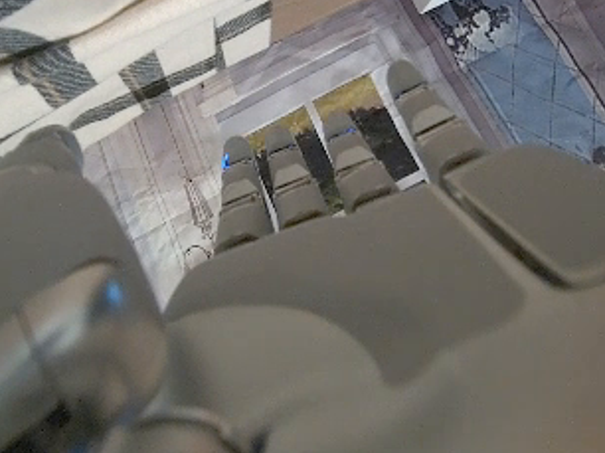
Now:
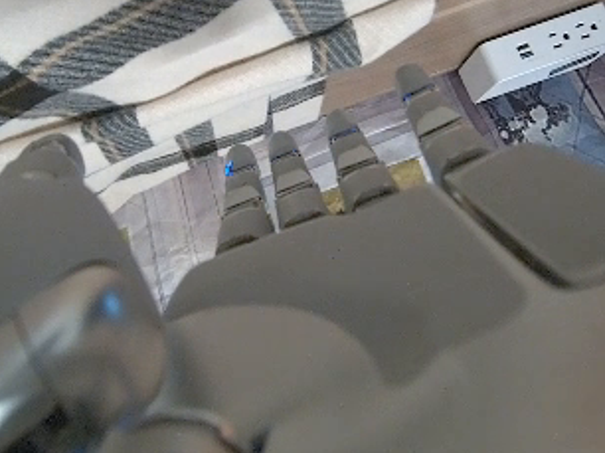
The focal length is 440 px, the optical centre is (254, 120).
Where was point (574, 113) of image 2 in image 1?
[514, 14]
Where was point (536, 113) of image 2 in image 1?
[479, 18]
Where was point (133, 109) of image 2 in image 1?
[66, 44]
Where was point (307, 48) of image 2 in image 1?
out of view
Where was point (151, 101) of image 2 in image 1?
[84, 33]
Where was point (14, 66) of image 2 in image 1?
out of view
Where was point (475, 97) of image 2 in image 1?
[421, 8]
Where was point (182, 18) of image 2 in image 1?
out of view
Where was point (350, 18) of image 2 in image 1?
out of view
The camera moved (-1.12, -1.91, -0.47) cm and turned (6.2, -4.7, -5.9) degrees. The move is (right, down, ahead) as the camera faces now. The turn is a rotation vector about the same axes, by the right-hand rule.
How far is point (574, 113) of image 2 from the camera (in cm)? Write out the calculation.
Match in image 1: (514, 14)
Lens distortion: small, but non-square pixels can throw off triangulation
Depth ≈ 51.6 cm
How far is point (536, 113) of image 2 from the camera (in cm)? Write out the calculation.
Match in image 1: (479, 18)
Lens distortion: small, but non-square pixels can throw off triangulation
Depth ≈ 52.4 cm
